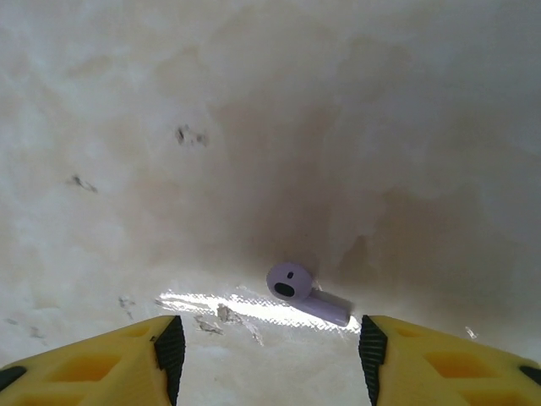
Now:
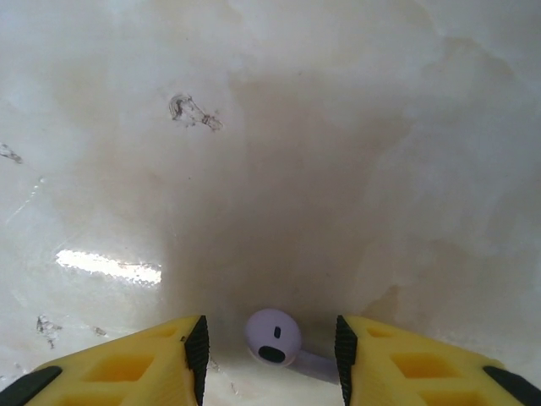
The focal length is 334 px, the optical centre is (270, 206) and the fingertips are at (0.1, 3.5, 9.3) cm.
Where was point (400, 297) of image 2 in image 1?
[367, 244]
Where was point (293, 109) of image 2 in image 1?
[254, 117]
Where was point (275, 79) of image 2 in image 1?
[238, 100]
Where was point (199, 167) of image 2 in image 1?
[200, 172]
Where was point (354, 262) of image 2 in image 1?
[324, 222]
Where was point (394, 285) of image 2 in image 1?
[360, 235]
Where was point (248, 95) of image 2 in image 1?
[222, 115]
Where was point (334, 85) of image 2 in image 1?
[278, 94]
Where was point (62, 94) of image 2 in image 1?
[114, 142]
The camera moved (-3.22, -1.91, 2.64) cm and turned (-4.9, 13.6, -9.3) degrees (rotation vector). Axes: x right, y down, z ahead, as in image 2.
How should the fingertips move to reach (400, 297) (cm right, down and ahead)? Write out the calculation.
Same point in image 1: (367, 244)
Lens distortion: small
Corrected for the turn = (367, 244) rotated by (4.9, -13.6, 9.3) degrees = (280, 223)
Shift in x = 280 - 400 = -120 px
Pixels from centre = 280 - 270 = 10 px
Depth = (focal length * move right - pixels from centre * move ahead) / shift = (334 * (-3.22) - 10 * 2.64) / (-120) = (-1075.48 - 26.4) / (-120) = -1101.88 / (-120) = 9.2 cm
Right of the camera = (x - centre x) * depth / focal length = (400 - 270) * 9.2 / 334 = 3.6 cm
Down from the camera = (y - centre y) * depth / focal length = (297 - 206) * 9.2 / 334 = 2.5 cm
From the fingertips = (right, down, depth) - fingertips = (3.6, 2.5, 9.2) - (0.1, 3.5, 9.3) = (3.5, -1.0, -0.1) cm
Between the fingers? maybe
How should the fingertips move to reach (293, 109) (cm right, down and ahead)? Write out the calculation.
Same point in image 1: (254, 117)
Lens distortion: small
Corrected for the turn = (254, 117) rotated by (4.9, -13.6, 9.3) degrees = (189, 74)
Shift in x = 189 - 293 = -104 px
Pixels from centre = 189 - 270 = -81 px
Depth = (focal length * move right - pixels from centre * move ahead) / shift = (334 * (-3.22) - (-81) * 2.64) / (-104) = (-1075.48 - (-213.84)) / (-104) = -861.64 / (-104) = 8.3 cm
Right of the camera = (x - centre x) * depth / focal length = (293 - 270) * 8.3 / 334 = 0.6 cm
Down from the camera = (y - centre y) * depth / focal length = (109 - 206) * 8.3 / 334 = -2.4 cm
From the fingertips = (right, down, depth) - fingertips = (0.6, -2.4, 8.3) - (0.1, 3.5, 9.3) = (0.5, -5.9, -1.0) cm
Between the fingers? no
